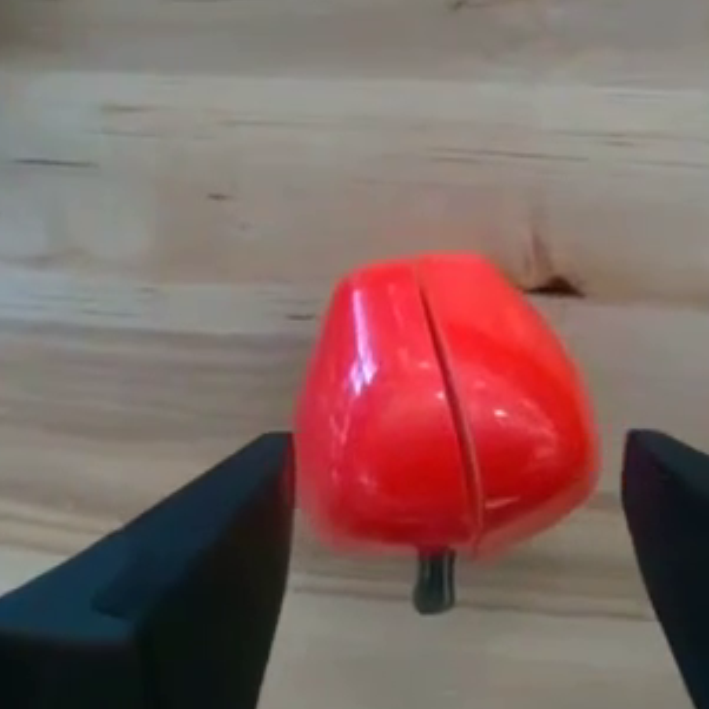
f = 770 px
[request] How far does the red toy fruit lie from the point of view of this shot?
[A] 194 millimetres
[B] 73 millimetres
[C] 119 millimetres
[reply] C
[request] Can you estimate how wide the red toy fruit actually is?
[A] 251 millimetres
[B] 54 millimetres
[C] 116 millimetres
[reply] B
